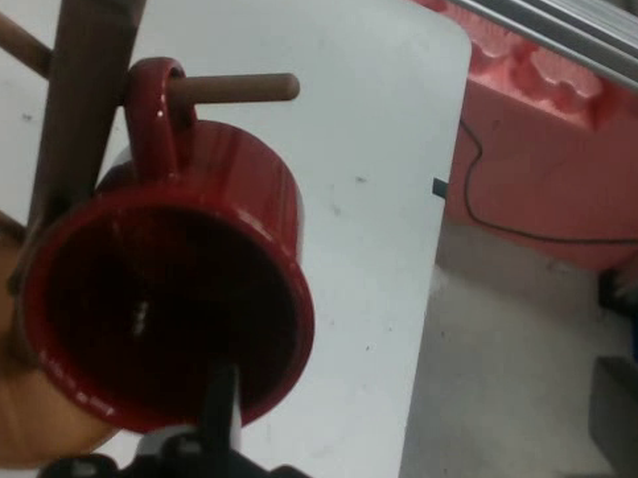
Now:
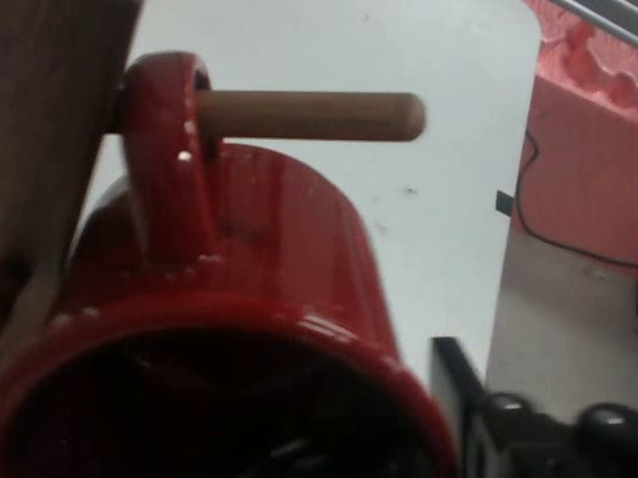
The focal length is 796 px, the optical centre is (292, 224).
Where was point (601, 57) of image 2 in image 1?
[544, 69]
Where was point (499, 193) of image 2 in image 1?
[436, 180]
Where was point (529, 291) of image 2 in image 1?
[496, 285]
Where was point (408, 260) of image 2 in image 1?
[359, 235]
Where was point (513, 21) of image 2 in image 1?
[447, 39]
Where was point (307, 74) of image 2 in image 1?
hidden
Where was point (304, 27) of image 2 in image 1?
[269, 49]
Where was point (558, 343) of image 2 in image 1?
[524, 332]
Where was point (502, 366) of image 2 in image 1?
[473, 353]
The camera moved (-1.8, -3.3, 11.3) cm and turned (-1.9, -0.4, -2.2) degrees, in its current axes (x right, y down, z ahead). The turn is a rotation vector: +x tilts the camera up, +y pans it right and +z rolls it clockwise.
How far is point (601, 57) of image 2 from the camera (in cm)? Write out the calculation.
Match in image 1: (544, 69)
Lens distortion: small
Corrected for the turn = (544, 69) rotated by (1.9, 0.4, 2.2) degrees = (558, 51)
Shift in x = 558 - 601 = -43 px
Pixels from centre = 558 - 292 = 266 px
Depth = (focal length * move right - pixels from centre * move ahead) / shift = (796 * (-1.8) - 266 * 11.3) / (-43) = (-1432.8 - 3005.8) / (-43) = -4438.6 / (-43) = 103.2 cm
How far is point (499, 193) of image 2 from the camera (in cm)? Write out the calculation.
Match in image 1: (436, 180)
Lens distortion: small
Corrected for the turn = (436, 180) rotated by (1.9, 0.4, 2.2) degrees = (444, 159)
Shift in x = 444 - 499 = -55 px
Pixels from centre = 444 - 292 = 152 px
Depth = (focal length * move right - pixels from centre * move ahead) / shift = (796 * (-1.8) - 152 * 11.3) / (-55) = (-1432.8 - 1717.6) / (-55) = -3150.4 / (-55) = 57.3 cm
